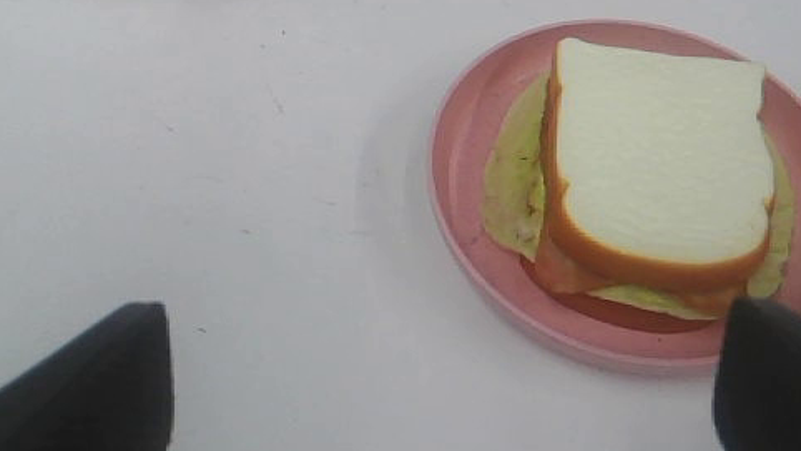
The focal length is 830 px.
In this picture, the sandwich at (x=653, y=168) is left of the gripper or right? Hmm, right.
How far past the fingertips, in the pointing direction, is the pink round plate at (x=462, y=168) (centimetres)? 29.9 centimetres or so.
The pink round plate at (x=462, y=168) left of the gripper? no
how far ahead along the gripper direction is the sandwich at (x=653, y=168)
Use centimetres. Still 25.2 centimetres.
